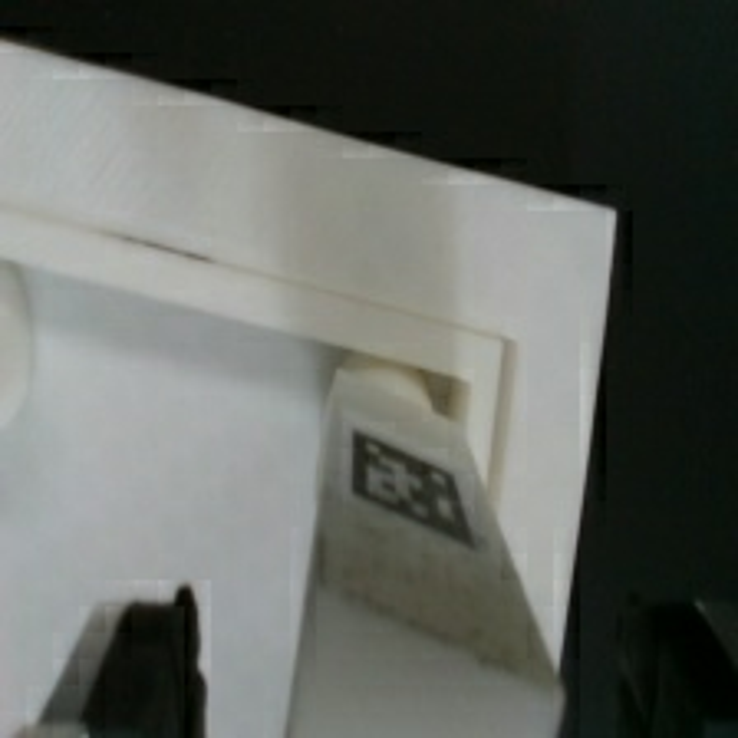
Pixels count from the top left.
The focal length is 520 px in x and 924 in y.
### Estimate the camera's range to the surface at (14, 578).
around 6.1 in

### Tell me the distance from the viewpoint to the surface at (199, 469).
around 6.0 in

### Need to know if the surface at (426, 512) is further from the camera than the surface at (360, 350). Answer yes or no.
no

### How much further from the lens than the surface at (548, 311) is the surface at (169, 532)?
around 1.2 in

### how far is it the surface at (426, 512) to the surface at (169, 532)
around 3.9 in

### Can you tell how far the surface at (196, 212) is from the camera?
around 4.7 in

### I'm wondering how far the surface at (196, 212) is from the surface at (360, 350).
around 1.6 in

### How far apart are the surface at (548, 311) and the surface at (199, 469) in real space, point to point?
around 3.9 in

